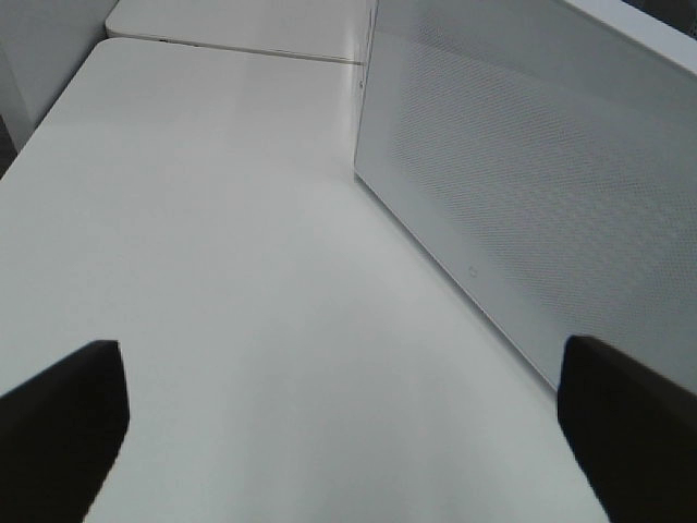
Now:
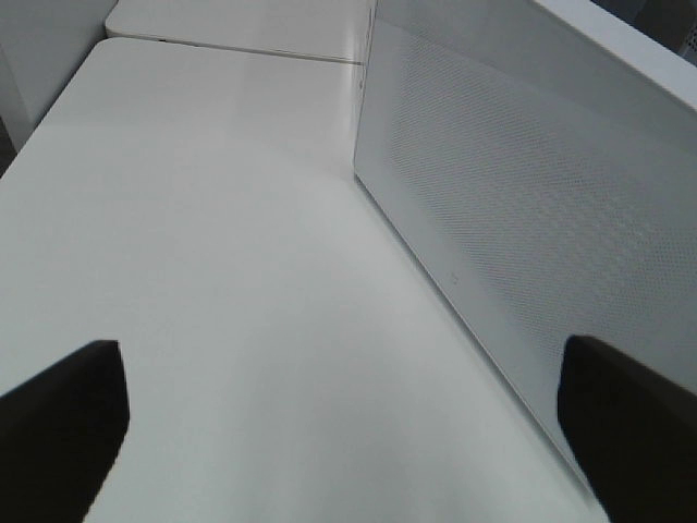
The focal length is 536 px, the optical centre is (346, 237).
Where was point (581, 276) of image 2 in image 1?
[600, 264]
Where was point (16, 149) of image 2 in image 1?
[17, 150]
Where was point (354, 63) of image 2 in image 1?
[354, 63]
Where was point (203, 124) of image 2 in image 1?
[206, 123]
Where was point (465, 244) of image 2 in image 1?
[477, 237]
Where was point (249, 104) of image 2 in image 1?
[252, 102]
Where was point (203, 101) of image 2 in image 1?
[205, 100]
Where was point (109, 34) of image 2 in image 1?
[110, 34]
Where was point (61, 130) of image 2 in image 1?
[63, 129]
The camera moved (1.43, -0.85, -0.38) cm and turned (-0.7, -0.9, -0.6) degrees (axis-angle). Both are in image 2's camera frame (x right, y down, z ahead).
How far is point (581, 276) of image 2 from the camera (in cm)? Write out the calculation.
Match in image 1: (600, 264)
Lens distortion: small
With the camera's turn undone = (600, 264) rotated by (0.7, 0.9, 0.6) degrees = (610, 260)
Disparity in x = 610 − 581 = 29 px
Pixels from centre = 610 − 346 = 264 px
Depth = (focal length × move right − pixels from centre × move ahead) / disparity = (536 × 1.43 − 264 × (-0.38)) / 29 = (766.48 − (-100.32)) / 29 = 866.8 / 29 = 29.9 cm
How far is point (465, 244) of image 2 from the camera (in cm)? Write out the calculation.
Match in image 1: (477, 237)
Lens distortion: small
With the camera's turn undone = (477, 237) rotated by (0.7, 0.9, 0.6) degrees = (486, 232)
Disparity in x = 486 − 465 = 21 px
Pixels from centre = 486 − 346 = 140 px
Depth = (focal length × move right − pixels from centre × move ahead) / disparity = (536 × 1.43 − 140 × (-0.38)) / 21 = (766.48 − (-53.2)) / 21 = 819.68 / 21 = 39.0 cm
